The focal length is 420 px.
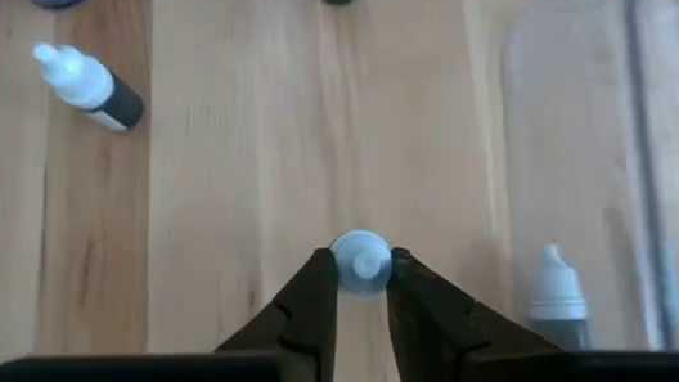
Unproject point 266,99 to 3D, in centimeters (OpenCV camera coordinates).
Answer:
(-3.0, -3.8, 17.2)

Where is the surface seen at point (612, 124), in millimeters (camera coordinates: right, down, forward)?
(110, -27, 171)

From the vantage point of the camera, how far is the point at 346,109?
172 mm

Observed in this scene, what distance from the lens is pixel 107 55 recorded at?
0.18m

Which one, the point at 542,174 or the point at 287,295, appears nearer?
the point at 287,295

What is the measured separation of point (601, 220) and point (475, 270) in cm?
5.3

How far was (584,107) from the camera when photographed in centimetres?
17.2

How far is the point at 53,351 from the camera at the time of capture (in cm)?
15.1

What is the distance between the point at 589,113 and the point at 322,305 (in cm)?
15.3

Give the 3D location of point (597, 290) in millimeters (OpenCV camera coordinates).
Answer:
(96, 37, 157)

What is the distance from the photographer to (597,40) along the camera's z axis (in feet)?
0.59

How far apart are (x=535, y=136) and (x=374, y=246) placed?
9.9cm

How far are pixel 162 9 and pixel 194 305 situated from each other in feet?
0.42

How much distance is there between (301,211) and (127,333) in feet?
0.26

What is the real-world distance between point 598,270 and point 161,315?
0.17 metres

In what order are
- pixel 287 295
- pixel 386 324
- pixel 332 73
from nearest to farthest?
pixel 287 295
pixel 386 324
pixel 332 73

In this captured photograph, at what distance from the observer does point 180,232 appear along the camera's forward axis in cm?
16.1

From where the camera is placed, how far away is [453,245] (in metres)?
0.16

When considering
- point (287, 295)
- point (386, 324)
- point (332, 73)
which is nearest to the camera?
point (287, 295)

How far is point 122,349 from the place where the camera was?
15.1 cm

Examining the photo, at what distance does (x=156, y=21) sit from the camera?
179mm

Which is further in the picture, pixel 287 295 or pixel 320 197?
pixel 320 197
